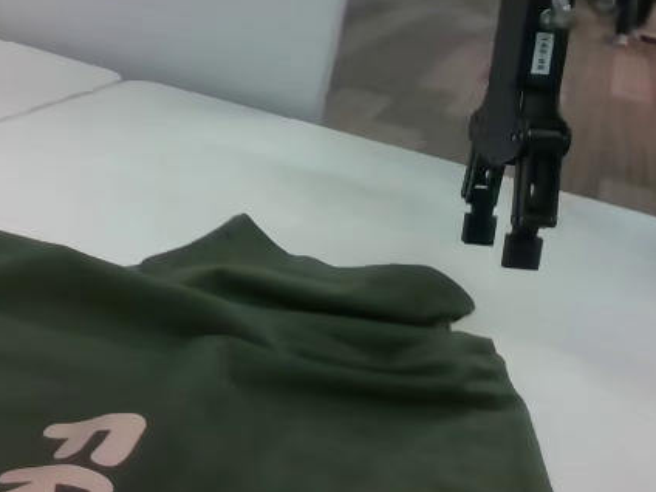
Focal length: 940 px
### How much distance separates the camera from pixel (325, 225)? (Unit: cm)
It's about 68.8 centimeters away.

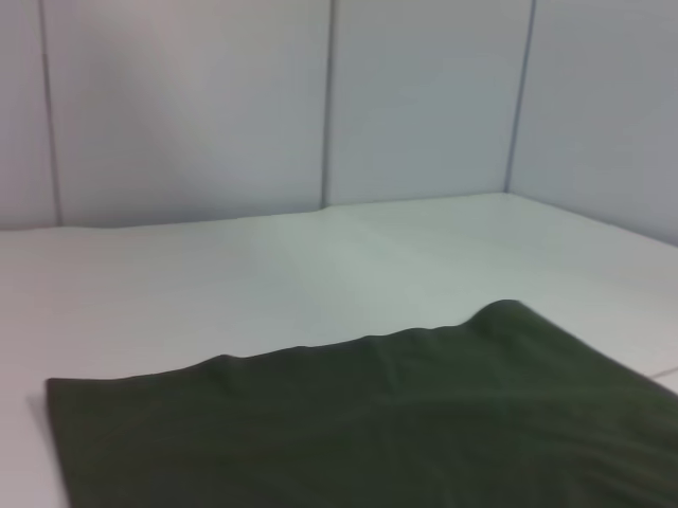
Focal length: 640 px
### How much distance separates the camera from pixel (85, 153)? (Unit: cm)
It's about 85.6 centimeters away.

